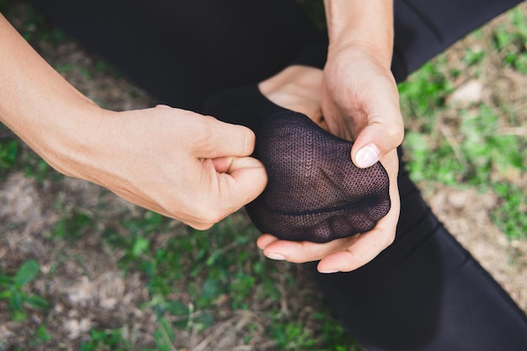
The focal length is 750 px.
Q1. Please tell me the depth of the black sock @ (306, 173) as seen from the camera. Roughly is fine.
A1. It's 50 centimeters away.

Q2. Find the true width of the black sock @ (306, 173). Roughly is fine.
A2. It measures about 8 centimeters.

